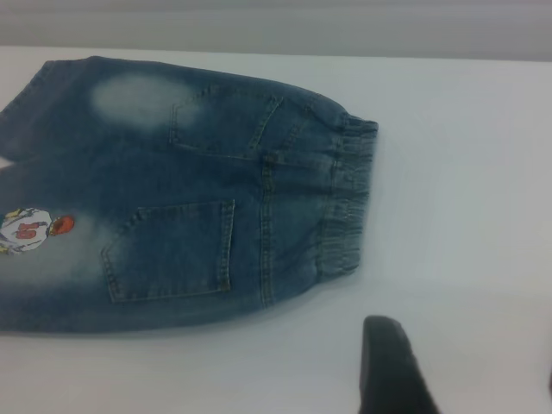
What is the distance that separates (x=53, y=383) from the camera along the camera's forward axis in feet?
1.500

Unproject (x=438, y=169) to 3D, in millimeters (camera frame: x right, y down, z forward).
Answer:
(179, -45, 564)

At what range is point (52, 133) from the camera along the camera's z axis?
0.662m

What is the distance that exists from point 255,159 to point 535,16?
40.7cm

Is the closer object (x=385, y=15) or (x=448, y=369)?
(x=448, y=369)

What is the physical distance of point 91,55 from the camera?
793 mm

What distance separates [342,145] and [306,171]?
59 millimetres

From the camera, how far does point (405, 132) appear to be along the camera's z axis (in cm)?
60.5

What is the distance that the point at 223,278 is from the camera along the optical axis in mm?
495

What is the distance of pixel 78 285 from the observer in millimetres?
510

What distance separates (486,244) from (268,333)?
0.730 feet

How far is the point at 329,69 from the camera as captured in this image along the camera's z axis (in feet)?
2.284

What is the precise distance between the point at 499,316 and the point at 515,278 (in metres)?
0.043

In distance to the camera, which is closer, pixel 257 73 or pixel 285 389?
pixel 285 389

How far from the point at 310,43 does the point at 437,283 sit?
43.4cm

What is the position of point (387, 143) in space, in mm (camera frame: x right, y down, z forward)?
(132, -77, 596)

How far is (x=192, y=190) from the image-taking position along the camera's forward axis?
57.1 centimetres

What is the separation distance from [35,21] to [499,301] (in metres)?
0.785

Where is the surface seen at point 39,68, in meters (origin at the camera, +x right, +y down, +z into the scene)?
(-0.339, -0.209, 0.774)

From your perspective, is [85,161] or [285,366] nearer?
[285,366]

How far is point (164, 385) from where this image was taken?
0.446 meters
